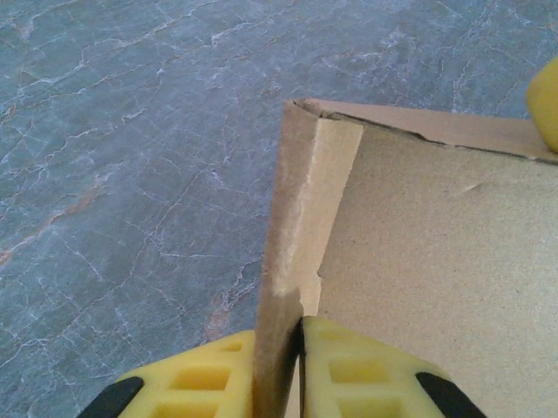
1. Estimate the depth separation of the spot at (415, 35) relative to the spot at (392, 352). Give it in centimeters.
Around 20.3cm, I think.
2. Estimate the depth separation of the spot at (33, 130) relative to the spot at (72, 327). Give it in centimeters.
Around 5.3cm, I think.
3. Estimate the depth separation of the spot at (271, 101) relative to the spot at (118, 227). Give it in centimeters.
Around 5.1cm, I think.
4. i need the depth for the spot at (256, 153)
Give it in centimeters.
Depth: 20.7cm.
